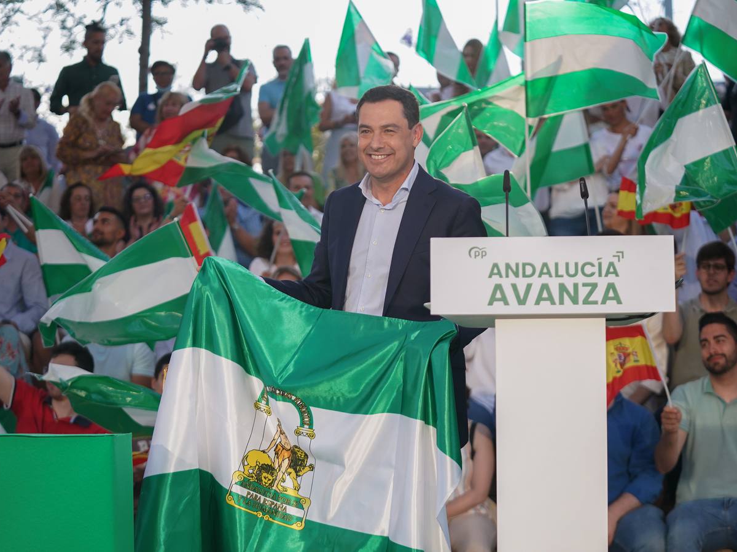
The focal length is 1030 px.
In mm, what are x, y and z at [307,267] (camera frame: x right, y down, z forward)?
(-452, -66, 7659)

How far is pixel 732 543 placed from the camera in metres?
6.04

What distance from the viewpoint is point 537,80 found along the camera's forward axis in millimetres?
7232

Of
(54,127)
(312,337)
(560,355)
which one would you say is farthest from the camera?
(54,127)

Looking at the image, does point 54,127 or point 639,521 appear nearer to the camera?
point 639,521

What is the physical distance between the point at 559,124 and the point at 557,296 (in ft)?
15.8

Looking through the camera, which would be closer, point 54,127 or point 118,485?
point 118,485

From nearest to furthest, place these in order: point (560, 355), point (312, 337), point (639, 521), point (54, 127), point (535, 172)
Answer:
point (560, 355), point (312, 337), point (639, 521), point (535, 172), point (54, 127)

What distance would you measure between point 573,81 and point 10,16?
572cm

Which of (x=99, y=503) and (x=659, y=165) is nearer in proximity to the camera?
(x=99, y=503)

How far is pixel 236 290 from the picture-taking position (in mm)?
4222

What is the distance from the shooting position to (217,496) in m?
4.07

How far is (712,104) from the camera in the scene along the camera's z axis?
684 cm

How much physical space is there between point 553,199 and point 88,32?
14.9 ft

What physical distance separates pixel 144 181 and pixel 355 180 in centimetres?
188

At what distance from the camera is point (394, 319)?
3992 mm

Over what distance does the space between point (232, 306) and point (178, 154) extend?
436cm

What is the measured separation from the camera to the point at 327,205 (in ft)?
14.9

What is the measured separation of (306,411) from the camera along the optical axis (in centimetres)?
400

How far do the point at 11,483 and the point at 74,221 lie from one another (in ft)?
18.3

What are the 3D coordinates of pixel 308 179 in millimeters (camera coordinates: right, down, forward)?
(-539, -870, 9304)

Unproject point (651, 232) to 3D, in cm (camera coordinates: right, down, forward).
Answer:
(217, -33, 792)

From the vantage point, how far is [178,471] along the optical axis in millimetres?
3997
